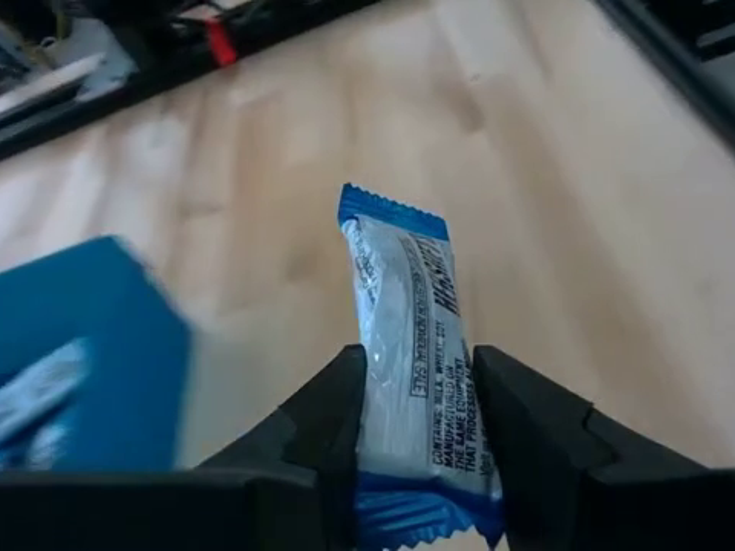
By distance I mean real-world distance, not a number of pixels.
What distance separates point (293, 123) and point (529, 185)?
0.632ft

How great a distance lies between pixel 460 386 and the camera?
0.09 m

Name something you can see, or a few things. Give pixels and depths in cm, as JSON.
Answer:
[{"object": "blue-and-white candy bar", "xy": [405, 308], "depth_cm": 10.1}]

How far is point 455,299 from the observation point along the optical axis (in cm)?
10.8

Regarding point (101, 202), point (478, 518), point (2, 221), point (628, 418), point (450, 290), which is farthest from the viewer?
point (2, 221)

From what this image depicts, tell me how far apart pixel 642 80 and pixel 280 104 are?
0.25 meters

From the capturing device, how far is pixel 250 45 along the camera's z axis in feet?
1.51

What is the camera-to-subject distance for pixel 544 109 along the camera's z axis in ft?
0.94

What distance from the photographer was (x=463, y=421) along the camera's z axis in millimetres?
88

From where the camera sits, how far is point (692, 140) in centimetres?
23.7

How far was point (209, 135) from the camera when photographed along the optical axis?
0.41 m

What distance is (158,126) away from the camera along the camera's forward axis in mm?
446

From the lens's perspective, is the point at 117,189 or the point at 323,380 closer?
the point at 323,380

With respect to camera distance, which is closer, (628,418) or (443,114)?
(628,418)

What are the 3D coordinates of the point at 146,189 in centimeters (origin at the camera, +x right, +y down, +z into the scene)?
(-17.3, -6.8, 39.0)

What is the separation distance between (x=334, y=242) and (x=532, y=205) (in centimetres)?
10.8

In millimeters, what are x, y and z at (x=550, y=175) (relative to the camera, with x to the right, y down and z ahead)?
(95, -52, 256)

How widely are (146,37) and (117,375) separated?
1.240ft
